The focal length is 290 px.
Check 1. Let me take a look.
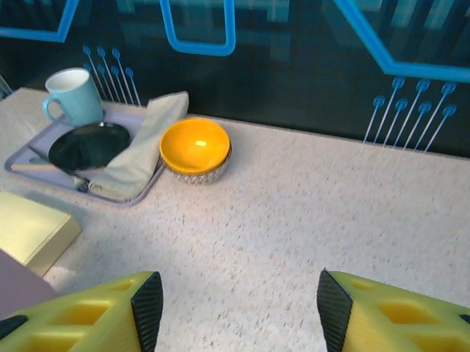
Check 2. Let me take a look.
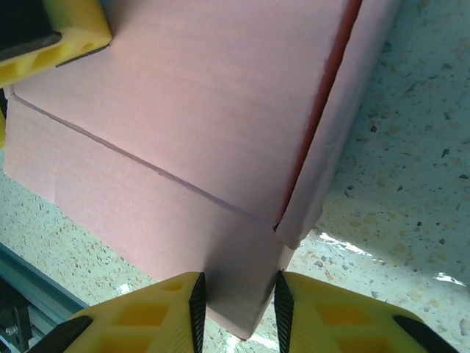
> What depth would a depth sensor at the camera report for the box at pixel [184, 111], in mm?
Maybe 92 millimeters.
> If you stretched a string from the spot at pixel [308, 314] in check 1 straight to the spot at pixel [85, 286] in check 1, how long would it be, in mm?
My estimate is 299 millimeters.
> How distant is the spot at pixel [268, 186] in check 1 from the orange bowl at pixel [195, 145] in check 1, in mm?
144 millimeters
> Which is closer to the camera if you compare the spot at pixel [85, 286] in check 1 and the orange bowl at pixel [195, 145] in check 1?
The spot at pixel [85, 286] in check 1 sits closer.
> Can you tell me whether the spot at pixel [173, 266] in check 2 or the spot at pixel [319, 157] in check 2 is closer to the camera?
The spot at pixel [319, 157] in check 2, it seems.
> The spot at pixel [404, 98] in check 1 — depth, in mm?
Somewhere near 482 millimeters.
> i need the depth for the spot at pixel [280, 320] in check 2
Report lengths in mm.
84 millimeters or so.
